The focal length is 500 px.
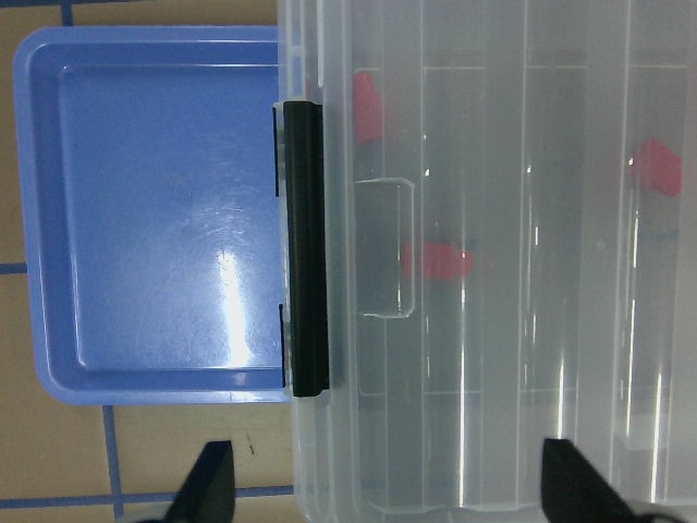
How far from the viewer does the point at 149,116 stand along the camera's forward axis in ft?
1.51

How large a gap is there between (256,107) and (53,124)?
18.3 cm

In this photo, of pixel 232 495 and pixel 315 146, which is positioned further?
pixel 315 146

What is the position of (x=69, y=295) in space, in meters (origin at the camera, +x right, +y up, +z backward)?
(-0.267, -0.033, -0.472)

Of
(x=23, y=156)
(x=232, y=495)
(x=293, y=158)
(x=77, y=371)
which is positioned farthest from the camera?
(x=77, y=371)

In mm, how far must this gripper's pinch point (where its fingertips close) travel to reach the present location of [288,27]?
242

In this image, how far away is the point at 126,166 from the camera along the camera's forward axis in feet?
1.52

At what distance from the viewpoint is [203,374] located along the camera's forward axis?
0.48 meters

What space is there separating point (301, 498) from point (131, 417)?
0.809 feet

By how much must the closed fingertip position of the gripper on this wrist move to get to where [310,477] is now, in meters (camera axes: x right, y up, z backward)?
(-0.039, -0.081, -0.164)

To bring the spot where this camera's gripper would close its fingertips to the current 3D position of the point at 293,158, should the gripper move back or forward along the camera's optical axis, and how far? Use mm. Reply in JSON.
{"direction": "forward", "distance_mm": 138}

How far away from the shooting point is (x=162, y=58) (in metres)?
0.45

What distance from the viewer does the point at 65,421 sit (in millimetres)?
491

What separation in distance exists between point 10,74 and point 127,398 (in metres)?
0.31

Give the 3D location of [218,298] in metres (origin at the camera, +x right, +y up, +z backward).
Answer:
(-0.128, -0.035, -0.479)

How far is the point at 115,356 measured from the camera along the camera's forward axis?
484 mm

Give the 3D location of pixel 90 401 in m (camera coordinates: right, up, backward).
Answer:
(-0.243, -0.130, -0.466)

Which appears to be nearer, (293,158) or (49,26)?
(293,158)

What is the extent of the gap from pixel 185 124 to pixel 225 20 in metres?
0.10

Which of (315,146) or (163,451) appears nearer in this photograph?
(315,146)

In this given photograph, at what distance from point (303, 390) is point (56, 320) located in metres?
0.29

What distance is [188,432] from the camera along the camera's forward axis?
0.49 meters

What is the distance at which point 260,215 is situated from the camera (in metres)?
0.47

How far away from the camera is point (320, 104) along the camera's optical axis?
30.3cm

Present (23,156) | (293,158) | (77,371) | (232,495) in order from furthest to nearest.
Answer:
(77,371)
(23,156)
(293,158)
(232,495)

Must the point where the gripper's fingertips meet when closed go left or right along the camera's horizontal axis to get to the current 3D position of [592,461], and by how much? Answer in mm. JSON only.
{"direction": "right", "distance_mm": 158}

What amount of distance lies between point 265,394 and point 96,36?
1.146ft
